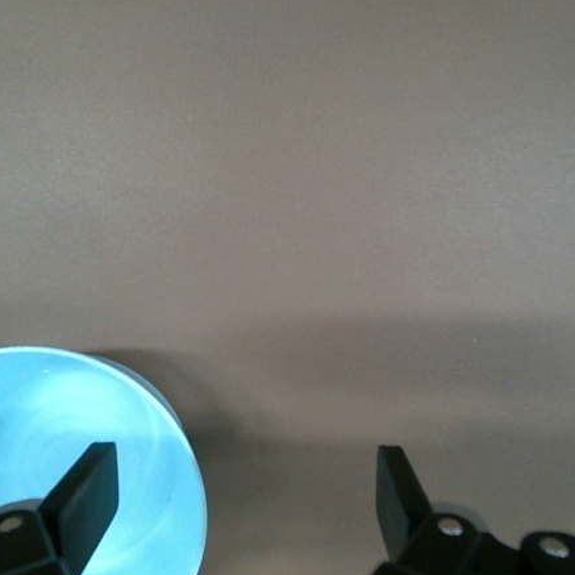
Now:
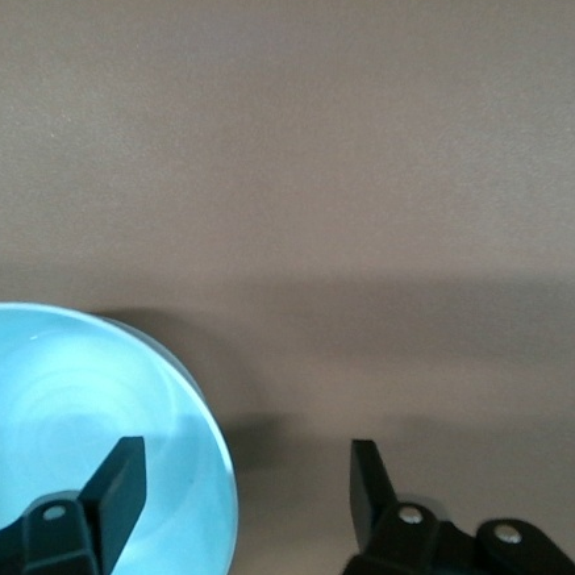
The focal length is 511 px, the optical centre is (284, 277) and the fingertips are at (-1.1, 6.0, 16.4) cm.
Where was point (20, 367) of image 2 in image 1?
[22, 401]
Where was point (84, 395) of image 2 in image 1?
[79, 423]
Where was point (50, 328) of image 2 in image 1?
[50, 367]
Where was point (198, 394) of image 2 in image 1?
[176, 422]
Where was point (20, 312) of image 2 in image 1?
[24, 354]
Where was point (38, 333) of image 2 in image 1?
[40, 371]
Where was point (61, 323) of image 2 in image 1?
[60, 362]
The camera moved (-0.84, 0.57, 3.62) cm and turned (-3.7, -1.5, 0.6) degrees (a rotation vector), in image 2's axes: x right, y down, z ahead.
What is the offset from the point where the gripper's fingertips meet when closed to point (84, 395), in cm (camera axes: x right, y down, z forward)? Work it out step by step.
Same point in image 1: (79, 423)
Lens distortion: small, but there's too little parallax to triangulate reliably
Depth by eye ≈ 17.5 cm
Right of the camera = (x - centre x) × depth / focal length = (84 - 284) × 17.5 / 511 = -6.8 cm
Down from the camera = (y - centre y) × depth / focal length = (395 - 277) × 17.5 / 511 = 4.0 cm
From the fingertips = (right, down, depth) - fingertips = (-6.8, 4.0, 17.5) - (-1.1, 6.0, 16.4) = (-5.7, -2.0, 1.1) cm
Would the fingertips close on that exact spot? no
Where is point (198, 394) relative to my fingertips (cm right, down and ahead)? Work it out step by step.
Same point in image 1: (176, 422)
Lens distortion: small
Corrected for the turn = (176, 422) rotated by (3.7, 1.5, -0.6) degrees = (193, 387)
Shift in y = 387 - 394 = -7 px, too small to triangulate
Depth by eye ≈ 14.5 cm
Right of the camera = (x - centre x) × depth / focal length = (198 - 284) × 14.5 / 511 = -2.4 cm
Down from the camera = (y - centre y) × depth / focal length = (394 - 277) × 14.5 / 511 = 3.3 cm
From the fingertips = (right, down, depth) - fingertips = (-2.4, 3.3, 14.5) - (-1.1, 6.0, 16.4) = (-1.3, -2.7, -1.9) cm
Would the fingertips close on that exact spot? no
